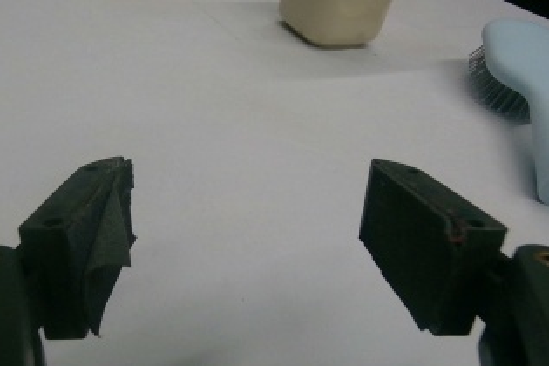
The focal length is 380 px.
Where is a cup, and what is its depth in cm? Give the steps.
Location: (333, 20)
Endpoints: (284, 24), (382, 24)
Size in pixels = 382 - 284 = 98 px
Real size ~ 8.8 cm
Depth = focal length * real size / size in pixels = 380 * 8.8 / 98 = 34.1 cm
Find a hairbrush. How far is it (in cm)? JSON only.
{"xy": [542, 105], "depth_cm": 25.1}
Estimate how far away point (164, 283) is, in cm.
14.6
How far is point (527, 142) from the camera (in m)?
0.276
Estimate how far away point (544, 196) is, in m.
0.217
